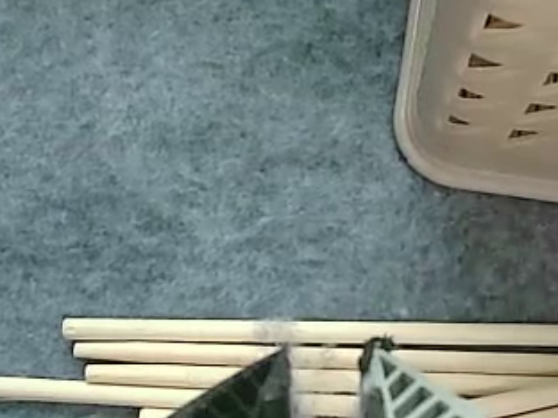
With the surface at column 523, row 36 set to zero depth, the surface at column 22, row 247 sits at seven centimetres.
